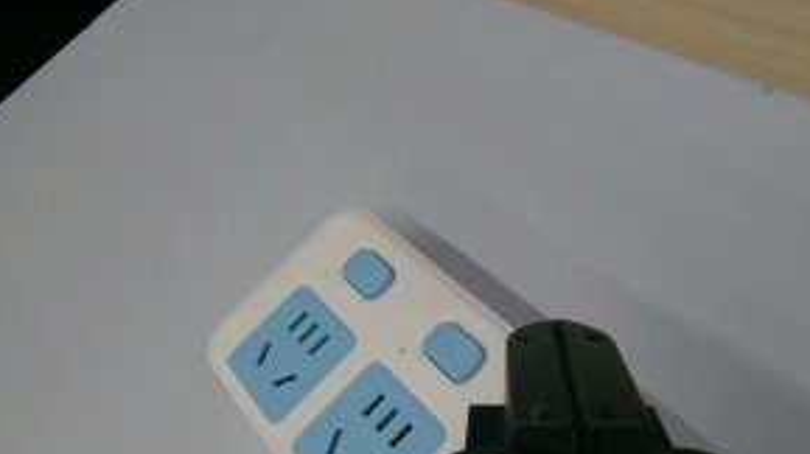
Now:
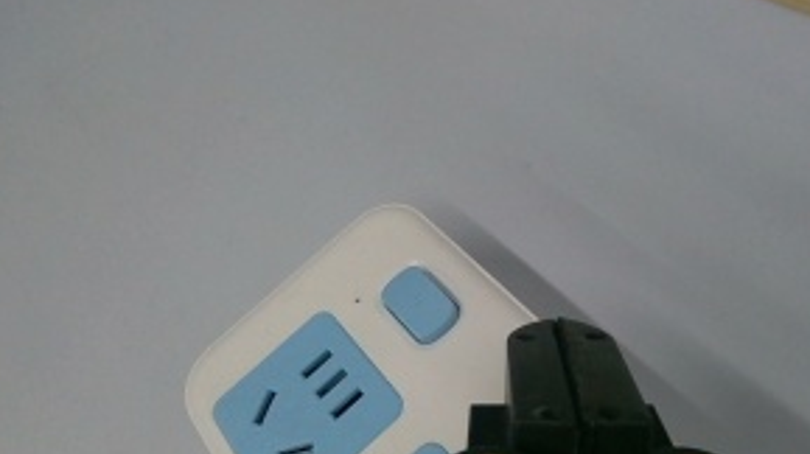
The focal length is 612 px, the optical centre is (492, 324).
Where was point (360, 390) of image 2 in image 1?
[327, 335]
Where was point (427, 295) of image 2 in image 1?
[372, 267]
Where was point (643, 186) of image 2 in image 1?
[539, 183]
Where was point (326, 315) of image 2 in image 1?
[304, 287]
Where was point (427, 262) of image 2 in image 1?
[372, 244]
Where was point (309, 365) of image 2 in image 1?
[293, 322]
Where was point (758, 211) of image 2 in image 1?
[619, 194]
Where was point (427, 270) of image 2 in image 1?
[372, 250]
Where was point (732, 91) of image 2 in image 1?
[604, 108]
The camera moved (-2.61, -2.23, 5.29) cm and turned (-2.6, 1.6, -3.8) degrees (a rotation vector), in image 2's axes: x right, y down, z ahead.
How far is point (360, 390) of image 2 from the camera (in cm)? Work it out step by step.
In image 1: (327, 335)
Lens distortion: small
With the camera's turn undone = (327, 335) rotated by (2.6, -1.6, 3.8) degrees = (309, 296)
Parallax in y = 296 - 390 = -94 px
Pixels from centre = 296 - 324 = -28 px
Depth = (focal length × move down - pixels from centre × move ahead) / parallax = (612 × (-2.23) - (-28) × 5.29) / (-94) = (-1364.76 - (-148.12)) / (-94) = -1216.64 / (-94) = 12.9 cm
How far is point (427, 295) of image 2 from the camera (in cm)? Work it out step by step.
In image 1: (372, 267)
Lens distortion: small
With the camera's turn undone = (372, 267) rotated by (2.6, -1.6, 3.8) degrees = (358, 230)
Parallax in x = 358 - 427 = -69 px
Pixels from centre = 358 - 492 = -134 px
Depth = (focal length × move right - pixels from centre × move ahead) / parallax = (612 × (-2.61) - (-134) × 5.29) / (-69) = (-1597.32 - (-708.86)) / (-69) = -888.46 / (-69) = 12.9 cm
